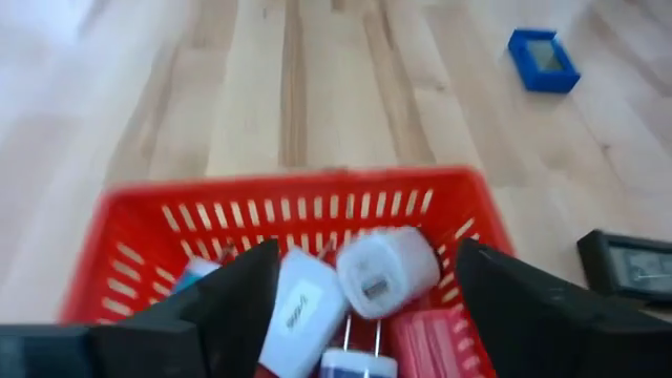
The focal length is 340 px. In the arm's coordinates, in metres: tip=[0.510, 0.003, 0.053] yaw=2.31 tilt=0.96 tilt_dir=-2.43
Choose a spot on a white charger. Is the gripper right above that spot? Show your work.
White charger: pixel (387, 272)
Going straight down, the gripper lands at: (363, 281)
Gap right in the image ≈ 0.008 m
Gap up in the image ≈ 0.002 m
Image right, in the arm's axes = (cos(yaw), sin(yaw)) = (cos(2.31), sin(2.31)) = (-0.674, 0.739)
Image up, in the arm's axes = (-sin(yaw), cos(yaw)) = (-0.739, -0.674)
Move = gap right × image right + gap up × image up = 0.008 × (-0.674, 0.739) + 0.002 × (-0.739, -0.674) = (-0.007, 0.005) m
Goal = tip + move = (0.510, 0.003) + (-0.007, 0.005) = (0.503, 0.008) m
Length of the move = √((-0.007)² + 0.005²) = 0.009 m
Lined up (within 0.02 m)? 0.009 < 0.02, so yes
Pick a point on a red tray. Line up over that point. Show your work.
Red tray: pixel (316, 211)
Going straight down, the gripper lands at: (363, 281)
Gap right in the image ≈ -0.019 m
Gap up in the image ≈ 0.034 m
Image right, in the arm's axes = (cos(yaw), sin(yaw)) = (cos(2.31), sin(2.31)) = (-0.674, 0.739)
Image up, in the arm's axes = (-sin(yaw), cos(yaw)) = (-0.739, -0.674)
Move = gap right × image right + gap up × image up = -0.019 × (-0.674, 0.739) + 0.034 × (-0.739, -0.674) = (-0.012, -0.037) m
Goal = tip + move = (0.510, 0.003) + (-0.012, -0.037) = (0.498, -0.034) m
Length of the move = √((-0.012)² + (-0.037)²) = 0.039 m
Lined up to begin with (within 0.02 m)? 0.039 ≥ 0.02, so no
